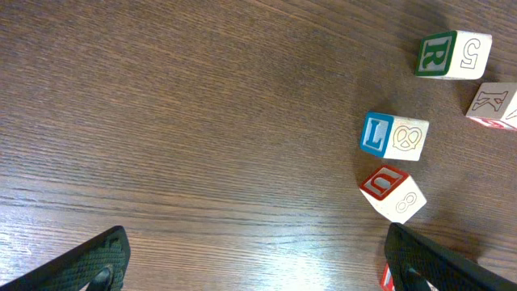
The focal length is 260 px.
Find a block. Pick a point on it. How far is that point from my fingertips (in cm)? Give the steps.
Where the fingertips would meet: pixel (256, 239), depth ≈ 9.5 cm
Block: pixel (455, 51), depth ≈ 17.5 cm
Ahead = object depth - fingertip depth = 17.5 - 9.5 = 8.0 cm
Right of the fingertips ≈ 13.3 cm
Down from the fingertips ≈ -9.8 cm
Straight-line distance = √(ahead² + right² + down²) = √(8.0² + 13.3² + (-9.8)²) = 18.4 cm
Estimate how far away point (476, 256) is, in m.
0.272
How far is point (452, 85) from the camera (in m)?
0.217
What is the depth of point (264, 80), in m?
0.184
